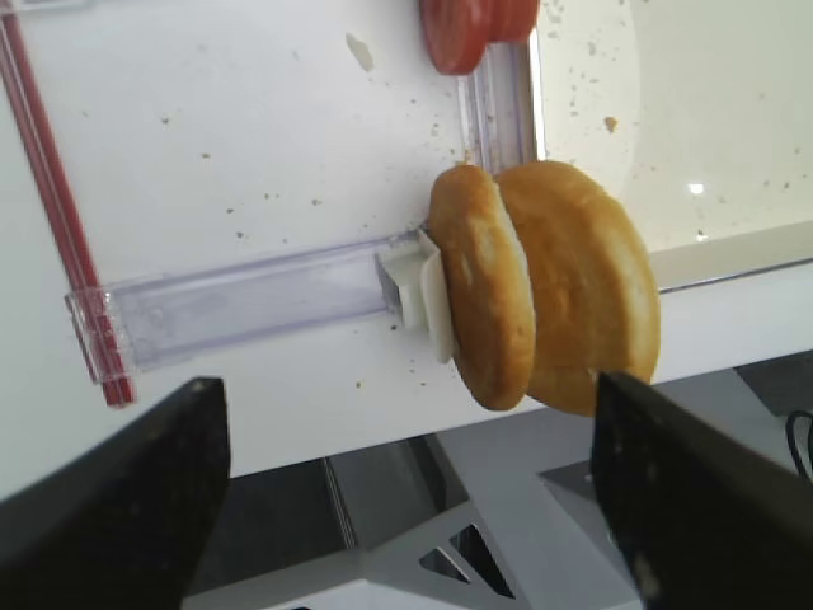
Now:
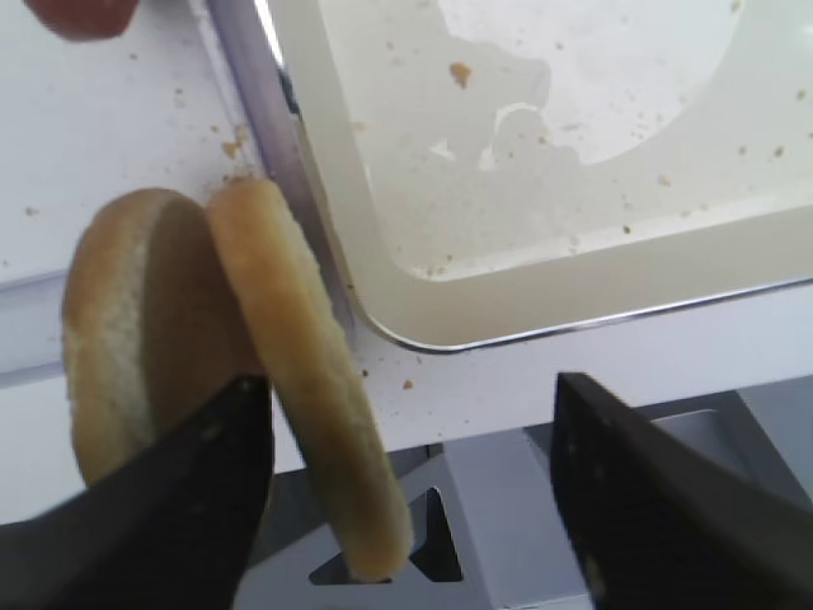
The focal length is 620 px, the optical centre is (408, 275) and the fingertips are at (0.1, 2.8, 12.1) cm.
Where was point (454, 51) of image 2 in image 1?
[608, 109]
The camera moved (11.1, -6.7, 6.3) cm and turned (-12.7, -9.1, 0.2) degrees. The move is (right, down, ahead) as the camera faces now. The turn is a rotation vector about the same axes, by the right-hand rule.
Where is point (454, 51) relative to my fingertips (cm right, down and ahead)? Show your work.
In image 1: (608, 109)
Lens distortion: small
With the camera's turn undone = (608, 109) rotated by (12.7, 9.1, -0.2) degrees = (749, -71)
Shift in x = 749 − 454 = 295 px
Pixels from centre = 749 − 408 = 341 px
Depth = (focal length × move right − pixels from centre × move ahead) / shift = (620 × 11.1 − 341 × 6.3) / 295 = (6882 − 2148.3) / 295 = 4733.7 / 295 = 16.0 cm
Right of the camera = (x − centre x) × depth / focal length = (454 − 408) × 16.0 / 620 = 1.2 cm
Down from the camera = (y − centre y) × depth / focal length = (51 − 275) × 16.0 / 620 = -5.8 cm
From the fingertips = (right, down, depth) − fingertips = (1.2, -5.8, 16.0) − (0.1, 2.8, 12.1) = (1.1, -8.6, 3.9) cm
Is that point where the fingertips would close? no
